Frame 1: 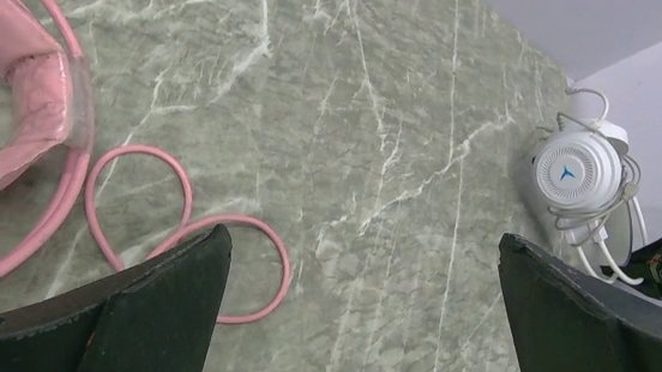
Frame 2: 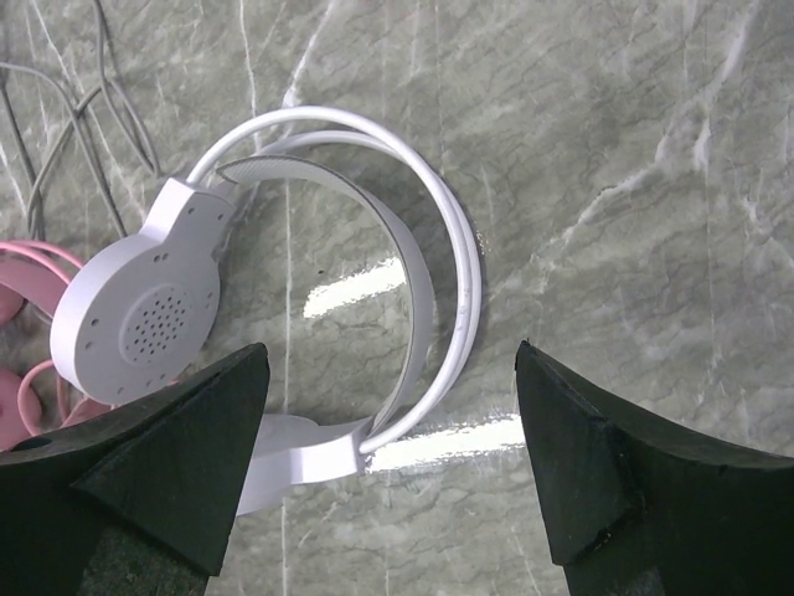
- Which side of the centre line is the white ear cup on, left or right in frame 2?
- Left.
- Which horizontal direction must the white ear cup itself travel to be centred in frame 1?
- Left.
